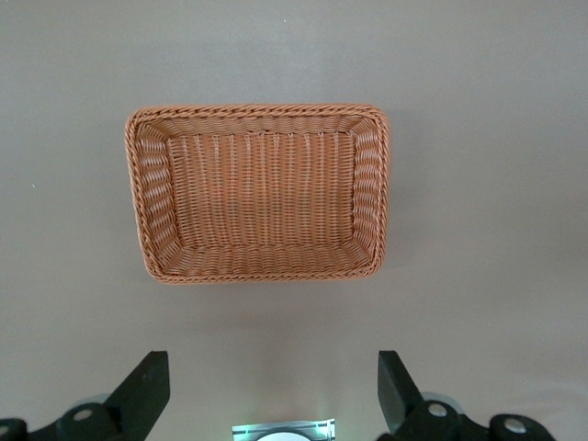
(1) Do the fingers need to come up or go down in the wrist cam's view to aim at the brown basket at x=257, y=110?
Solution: The answer is up.
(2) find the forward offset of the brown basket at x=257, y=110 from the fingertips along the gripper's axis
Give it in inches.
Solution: Approx. 12.1 in.
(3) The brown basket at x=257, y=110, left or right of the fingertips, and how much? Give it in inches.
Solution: Should be 1.6 in to the left.
